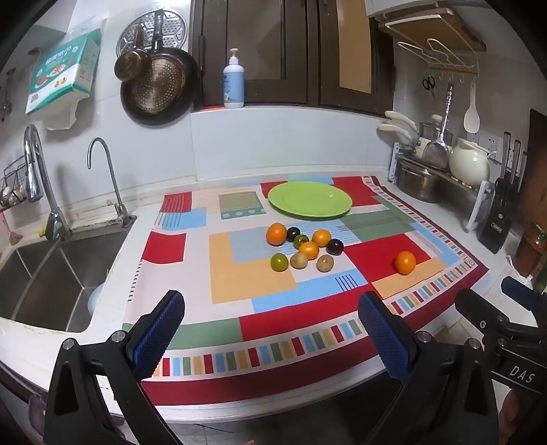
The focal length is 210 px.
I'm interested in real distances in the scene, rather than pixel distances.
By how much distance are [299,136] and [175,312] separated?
2.009 feet

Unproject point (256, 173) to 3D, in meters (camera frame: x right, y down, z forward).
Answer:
(-0.045, -0.179, 0.616)

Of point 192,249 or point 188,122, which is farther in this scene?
point 188,122

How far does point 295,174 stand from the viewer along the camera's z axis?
2.095ft

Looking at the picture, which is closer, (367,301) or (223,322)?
(367,301)

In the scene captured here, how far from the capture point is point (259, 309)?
269mm

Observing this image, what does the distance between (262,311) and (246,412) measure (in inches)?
5.44

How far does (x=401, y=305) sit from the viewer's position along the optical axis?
0.850ft

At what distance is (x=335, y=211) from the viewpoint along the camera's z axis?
0.481m

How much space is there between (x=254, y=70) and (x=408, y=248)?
0.648 metres

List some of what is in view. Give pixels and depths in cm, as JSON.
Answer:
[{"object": "multicoloured patchwork cloth", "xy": [266, 308], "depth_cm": 27.1}, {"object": "round lime-green plate", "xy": [309, 199], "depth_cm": 55.3}]

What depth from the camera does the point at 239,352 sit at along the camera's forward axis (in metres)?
0.214

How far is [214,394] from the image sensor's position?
166 mm

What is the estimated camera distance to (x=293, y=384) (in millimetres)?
180

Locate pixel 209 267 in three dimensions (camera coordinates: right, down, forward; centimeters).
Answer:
(-10.4, 5.9, 33.8)

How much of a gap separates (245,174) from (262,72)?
1.122ft

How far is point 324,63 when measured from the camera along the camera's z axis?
0.517m
